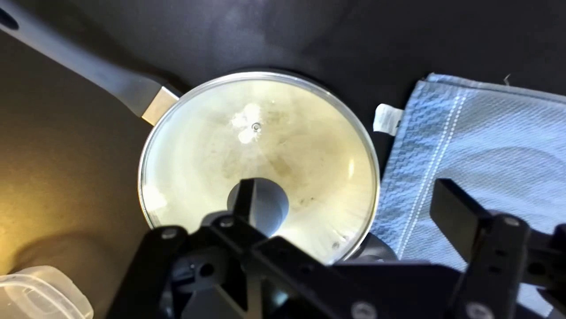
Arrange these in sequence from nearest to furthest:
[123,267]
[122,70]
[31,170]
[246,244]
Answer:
[246,244] → [122,70] → [31,170] → [123,267]

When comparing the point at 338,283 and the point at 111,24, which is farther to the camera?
the point at 111,24

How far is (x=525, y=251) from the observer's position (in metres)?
0.095

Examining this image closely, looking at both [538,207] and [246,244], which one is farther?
[538,207]

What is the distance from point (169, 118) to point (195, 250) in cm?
27.3

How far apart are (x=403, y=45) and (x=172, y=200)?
0.341m

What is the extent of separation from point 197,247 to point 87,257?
0.489 metres

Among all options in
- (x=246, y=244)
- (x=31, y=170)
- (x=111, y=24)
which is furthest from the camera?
(x=31, y=170)

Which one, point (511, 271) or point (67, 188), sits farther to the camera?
point (67, 188)

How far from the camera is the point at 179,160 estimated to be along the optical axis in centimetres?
41.3

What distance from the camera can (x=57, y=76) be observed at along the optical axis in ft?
1.291

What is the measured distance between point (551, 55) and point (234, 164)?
403mm

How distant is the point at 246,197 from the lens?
5.33 inches

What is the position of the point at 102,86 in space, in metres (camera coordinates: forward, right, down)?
(0.329, -0.184, -0.075)

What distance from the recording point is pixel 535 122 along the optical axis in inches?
15.74

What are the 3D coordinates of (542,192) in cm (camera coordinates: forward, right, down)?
(44.3, 35.2, 4.3)

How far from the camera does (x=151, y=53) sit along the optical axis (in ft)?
1.258

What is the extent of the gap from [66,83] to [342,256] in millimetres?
403

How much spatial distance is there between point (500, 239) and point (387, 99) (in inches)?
12.66

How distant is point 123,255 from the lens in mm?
497

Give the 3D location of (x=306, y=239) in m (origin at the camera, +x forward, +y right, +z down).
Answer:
(0.459, 0.031, 0.112)

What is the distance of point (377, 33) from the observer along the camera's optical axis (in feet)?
1.220

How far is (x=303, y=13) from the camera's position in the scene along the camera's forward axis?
364mm
